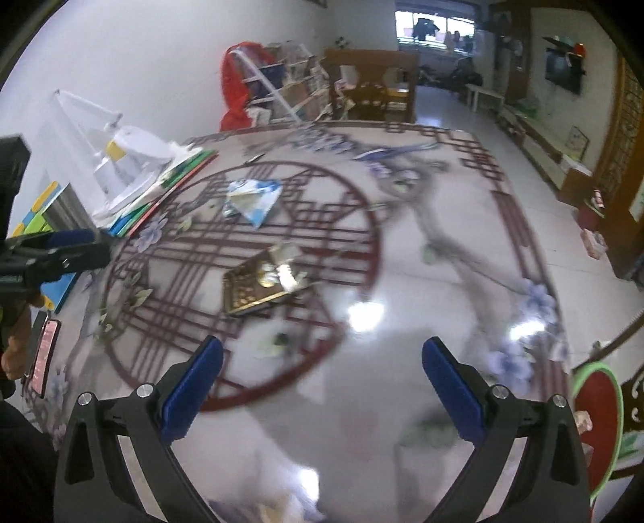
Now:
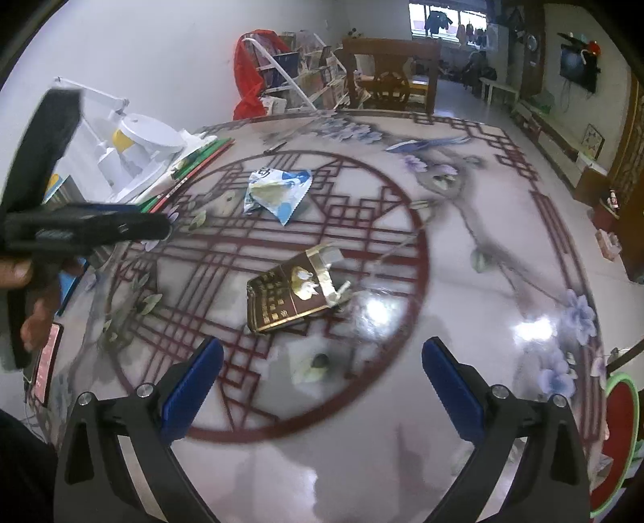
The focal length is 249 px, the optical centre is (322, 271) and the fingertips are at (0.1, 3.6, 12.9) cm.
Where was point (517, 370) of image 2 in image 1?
[464, 351]
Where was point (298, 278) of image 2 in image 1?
[263, 270]
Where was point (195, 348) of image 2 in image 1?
[179, 332]
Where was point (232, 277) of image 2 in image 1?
[212, 273]
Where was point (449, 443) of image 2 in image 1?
[399, 415]
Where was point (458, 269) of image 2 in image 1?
[407, 262]
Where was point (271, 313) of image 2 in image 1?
[240, 299]
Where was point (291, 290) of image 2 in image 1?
[257, 280]
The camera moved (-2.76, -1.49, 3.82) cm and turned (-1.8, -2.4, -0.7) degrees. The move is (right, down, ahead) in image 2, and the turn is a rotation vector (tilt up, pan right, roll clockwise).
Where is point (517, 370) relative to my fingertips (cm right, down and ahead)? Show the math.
Same point in image 1: (464, 351)
Lens distortion: too large to triangulate
Estimated depth ≈ 14.6 cm
Right of the camera ≈ 16.2 cm
Down from the camera ≈ 8.3 cm
Offset = (right, down, depth) − fingertips = (16.2, 8.3, 14.6) − (0.1, 3.6, 12.9) = (16.1, 4.7, 1.7) cm
Is that point where the fingertips would close? no
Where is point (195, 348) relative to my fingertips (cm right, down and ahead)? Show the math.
Same point in image 1: (179, 332)
Lens distortion: significant, but it mostly cancels in the depth
With the camera's turn undone = (179, 332) rotated by (1.8, 2.4, 0.7) degrees = (193, 321)
Disparity in y = 321 − 348 = -27 px
Pixels from centre = 321 − 271 = 50 px
Depth = (focal length × move down − pixels from centre × move ahead) ÷ disparity = (249 × (-1.49) − 50 × 3.82) ÷ (-27) = (-371.01 − 191) ÷ (-27) = -562.01 ÷ (-27) = 20.8 cm
Right of the camera ≈ -12.2 cm
Down from the camera ≈ 7.4 cm
Offset = (right, down, depth) − fingertips = (-12.2, 7.4, 20.8) − (0.1, 3.6, 12.9) = (-12.3, 3.8, 7.9) cm
Is that point where the fingertips would close? no
